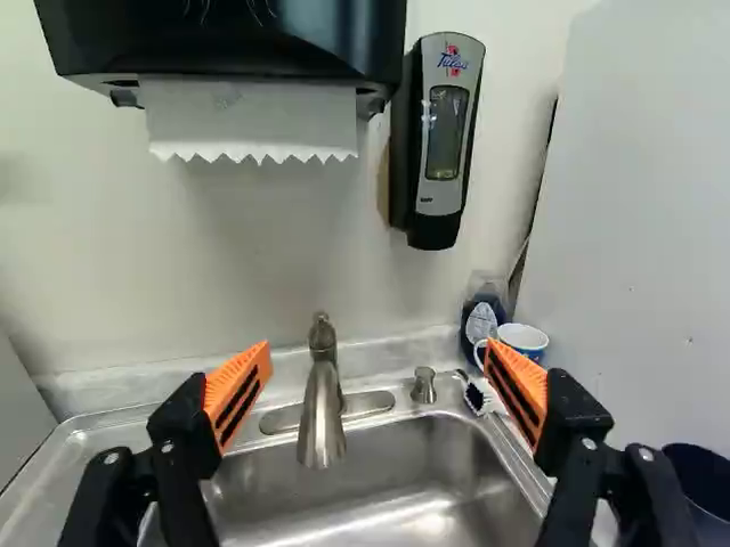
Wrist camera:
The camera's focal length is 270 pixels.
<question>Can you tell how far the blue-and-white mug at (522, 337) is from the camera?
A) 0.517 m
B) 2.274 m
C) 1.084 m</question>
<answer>A) 0.517 m</answer>
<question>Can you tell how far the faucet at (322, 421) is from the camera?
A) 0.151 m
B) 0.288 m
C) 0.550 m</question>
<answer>B) 0.288 m</answer>
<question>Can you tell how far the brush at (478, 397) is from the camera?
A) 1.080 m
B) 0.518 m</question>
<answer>B) 0.518 m</answer>
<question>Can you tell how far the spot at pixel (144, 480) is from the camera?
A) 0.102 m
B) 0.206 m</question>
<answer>A) 0.102 m</answer>
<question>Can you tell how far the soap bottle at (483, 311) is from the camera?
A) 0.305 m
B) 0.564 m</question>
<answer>B) 0.564 m</answer>
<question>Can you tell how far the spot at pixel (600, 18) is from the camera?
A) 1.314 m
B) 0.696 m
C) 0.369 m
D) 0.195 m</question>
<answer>C) 0.369 m</answer>
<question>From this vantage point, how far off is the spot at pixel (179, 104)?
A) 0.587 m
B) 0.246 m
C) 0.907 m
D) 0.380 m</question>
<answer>B) 0.246 m</answer>
